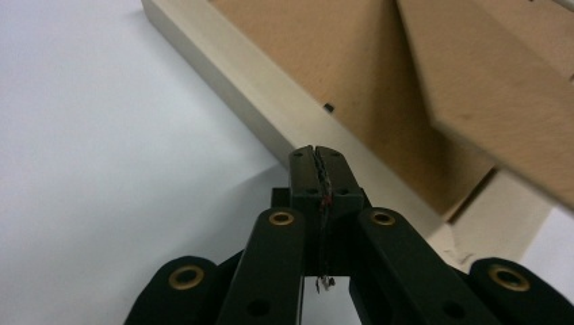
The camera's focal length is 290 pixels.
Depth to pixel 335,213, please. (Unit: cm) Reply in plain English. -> Pixel 335,213 is at a depth of 8 cm.
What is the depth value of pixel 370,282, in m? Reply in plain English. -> The z-distance from the camera to pixel 370,282 is 0.07 m.
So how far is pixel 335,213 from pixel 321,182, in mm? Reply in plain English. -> The vector from pixel 335,213 to pixel 321,182 has a length of 12 mm.
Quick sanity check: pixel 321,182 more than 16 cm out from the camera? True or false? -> false
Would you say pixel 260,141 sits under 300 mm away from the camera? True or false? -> true
